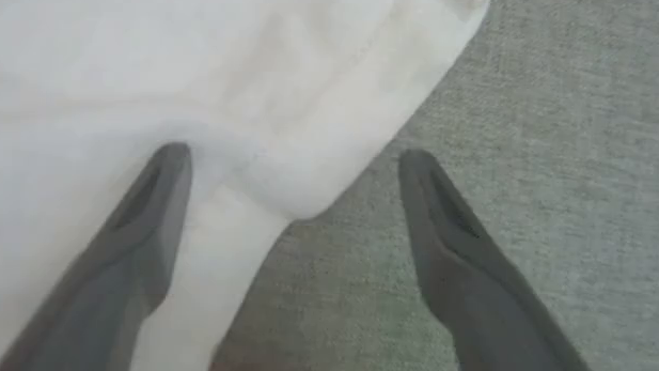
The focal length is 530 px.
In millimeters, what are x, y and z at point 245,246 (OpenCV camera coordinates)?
(-18, 13, 113)

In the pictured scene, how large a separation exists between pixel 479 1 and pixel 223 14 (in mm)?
55

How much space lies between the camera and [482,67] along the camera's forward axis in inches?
4.57

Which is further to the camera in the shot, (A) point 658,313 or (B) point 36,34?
(A) point 658,313

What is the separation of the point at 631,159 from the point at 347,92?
66 millimetres

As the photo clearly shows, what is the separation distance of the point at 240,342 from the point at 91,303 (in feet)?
0.158

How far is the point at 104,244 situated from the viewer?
79 mm

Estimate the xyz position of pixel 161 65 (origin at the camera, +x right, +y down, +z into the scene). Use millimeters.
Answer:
(-35, -25, 106)

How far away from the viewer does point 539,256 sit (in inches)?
4.80

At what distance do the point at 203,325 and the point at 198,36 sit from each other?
60 mm

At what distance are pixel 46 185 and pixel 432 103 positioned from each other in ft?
0.269

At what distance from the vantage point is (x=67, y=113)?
0.337ft

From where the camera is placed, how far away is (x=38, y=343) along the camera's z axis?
65 millimetres

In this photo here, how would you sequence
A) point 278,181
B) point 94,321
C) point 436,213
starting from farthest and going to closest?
1. point 278,181
2. point 436,213
3. point 94,321

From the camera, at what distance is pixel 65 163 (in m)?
0.103

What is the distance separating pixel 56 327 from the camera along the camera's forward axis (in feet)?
0.221

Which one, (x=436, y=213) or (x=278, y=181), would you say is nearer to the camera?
(x=436, y=213)

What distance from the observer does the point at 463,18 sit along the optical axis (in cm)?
11.4

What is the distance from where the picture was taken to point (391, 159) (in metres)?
0.115

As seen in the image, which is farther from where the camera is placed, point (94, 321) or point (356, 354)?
point (356, 354)

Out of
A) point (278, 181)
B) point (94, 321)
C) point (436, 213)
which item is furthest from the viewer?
point (278, 181)

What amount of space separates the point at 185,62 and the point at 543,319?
0.079 metres

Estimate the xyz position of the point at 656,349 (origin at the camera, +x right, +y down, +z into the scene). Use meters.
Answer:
(0.073, 0.036, 0.131)
